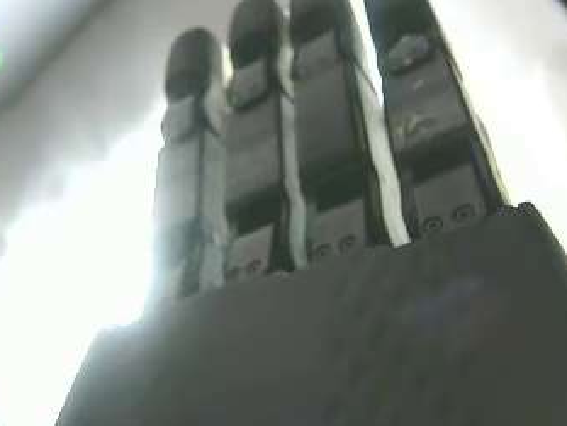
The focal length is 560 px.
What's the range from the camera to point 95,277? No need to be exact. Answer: About 47 centimeters
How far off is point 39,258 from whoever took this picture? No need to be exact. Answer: About 48 centimeters
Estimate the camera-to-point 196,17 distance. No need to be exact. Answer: About 41 centimeters
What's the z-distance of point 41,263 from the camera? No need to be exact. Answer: About 48 centimeters
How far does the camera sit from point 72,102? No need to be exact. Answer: About 45 centimeters
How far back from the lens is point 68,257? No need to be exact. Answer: About 47 centimeters
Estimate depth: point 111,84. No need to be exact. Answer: About 44 centimeters
